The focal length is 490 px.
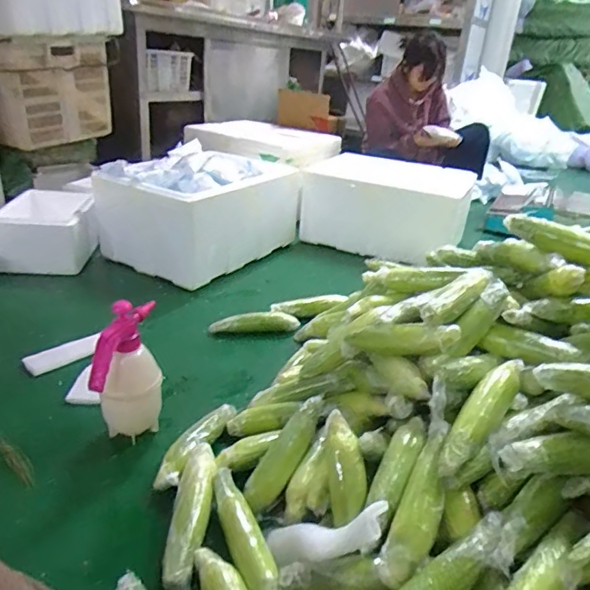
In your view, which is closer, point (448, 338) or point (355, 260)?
point (448, 338)

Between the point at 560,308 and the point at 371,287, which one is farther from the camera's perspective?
the point at 371,287

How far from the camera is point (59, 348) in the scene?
3.866 ft

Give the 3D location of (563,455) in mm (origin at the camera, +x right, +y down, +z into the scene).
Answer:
(360, 215, 661)

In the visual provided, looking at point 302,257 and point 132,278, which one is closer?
point 132,278

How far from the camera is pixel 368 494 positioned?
0.71m

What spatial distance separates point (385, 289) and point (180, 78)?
1536 millimetres

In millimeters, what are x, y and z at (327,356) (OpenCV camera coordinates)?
(64, 122, 972)

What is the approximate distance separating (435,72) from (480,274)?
55.94 inches

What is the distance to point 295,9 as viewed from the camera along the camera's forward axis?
99.05 inches

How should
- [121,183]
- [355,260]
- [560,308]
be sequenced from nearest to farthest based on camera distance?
[560,308] < [121,183] < [355,260]

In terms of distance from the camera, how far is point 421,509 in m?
0.66

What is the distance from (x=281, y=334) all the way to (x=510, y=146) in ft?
6.52

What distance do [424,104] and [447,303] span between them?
157.6 centimetres

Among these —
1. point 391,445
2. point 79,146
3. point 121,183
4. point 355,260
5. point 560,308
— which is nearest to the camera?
point 391,445

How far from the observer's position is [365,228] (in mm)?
1887

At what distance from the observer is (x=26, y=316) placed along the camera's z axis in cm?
138.0

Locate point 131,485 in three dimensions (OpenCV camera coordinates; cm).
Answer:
(-28.8, 33.5, 86.7)

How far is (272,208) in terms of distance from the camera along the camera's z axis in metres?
1.78

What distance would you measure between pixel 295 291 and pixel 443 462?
0.99 m

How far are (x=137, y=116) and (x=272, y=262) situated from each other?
87.6 cm

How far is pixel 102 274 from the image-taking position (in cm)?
161.4

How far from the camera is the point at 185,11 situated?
196.9 centimetres
